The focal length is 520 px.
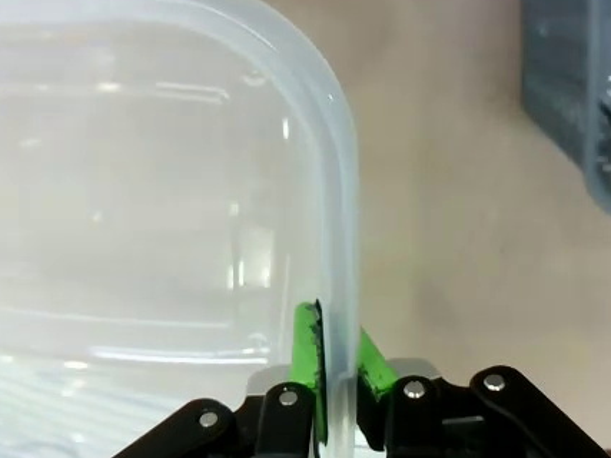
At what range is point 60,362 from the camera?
0.294 meters

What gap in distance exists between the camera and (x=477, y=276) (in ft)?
1.102

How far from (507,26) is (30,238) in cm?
30.4

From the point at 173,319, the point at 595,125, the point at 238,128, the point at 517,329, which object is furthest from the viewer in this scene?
the point at 517,329

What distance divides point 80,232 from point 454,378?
0.919ft

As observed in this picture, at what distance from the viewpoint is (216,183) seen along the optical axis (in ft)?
0.857

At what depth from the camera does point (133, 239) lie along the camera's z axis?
0.274 meters

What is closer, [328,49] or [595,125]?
[595,125]

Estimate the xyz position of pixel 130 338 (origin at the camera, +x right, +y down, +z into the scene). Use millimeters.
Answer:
(-103, 65, 291)

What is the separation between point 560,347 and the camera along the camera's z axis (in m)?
0.353

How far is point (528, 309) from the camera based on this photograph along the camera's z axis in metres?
0.342

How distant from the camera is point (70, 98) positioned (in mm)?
244

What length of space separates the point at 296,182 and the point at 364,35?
0.099 meters

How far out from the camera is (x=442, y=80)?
28.8cm

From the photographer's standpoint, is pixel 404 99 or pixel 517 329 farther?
pixel 517 329

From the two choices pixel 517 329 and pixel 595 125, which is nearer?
pixel 595 125

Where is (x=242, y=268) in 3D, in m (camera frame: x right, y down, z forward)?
(-0.033, 0.021, 0.275)

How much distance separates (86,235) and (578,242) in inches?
12.22

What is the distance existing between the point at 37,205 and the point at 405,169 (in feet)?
0.716

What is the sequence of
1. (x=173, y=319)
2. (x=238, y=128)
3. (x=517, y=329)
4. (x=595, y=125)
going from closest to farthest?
(x=595, y=125) → (x=238, y=128) → (x=173, y=319) → (x=517, y=329)

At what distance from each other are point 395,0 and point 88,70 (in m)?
0.172

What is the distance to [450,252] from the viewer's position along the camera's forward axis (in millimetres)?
330

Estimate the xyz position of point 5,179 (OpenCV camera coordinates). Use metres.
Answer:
(-0.172, -0.027, 0.262)
